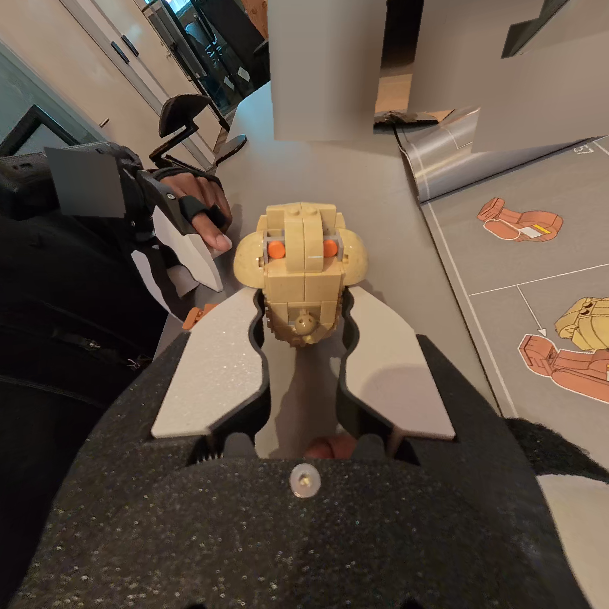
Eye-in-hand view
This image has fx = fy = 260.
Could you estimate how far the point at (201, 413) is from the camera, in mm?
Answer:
65mm.
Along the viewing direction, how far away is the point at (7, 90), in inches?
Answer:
70.4in.
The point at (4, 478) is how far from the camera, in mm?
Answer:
172mm.
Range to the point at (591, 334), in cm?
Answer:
12.3cm.
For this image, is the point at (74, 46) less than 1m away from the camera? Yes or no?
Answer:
No.
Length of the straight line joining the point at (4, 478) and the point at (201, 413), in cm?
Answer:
22.4cm.
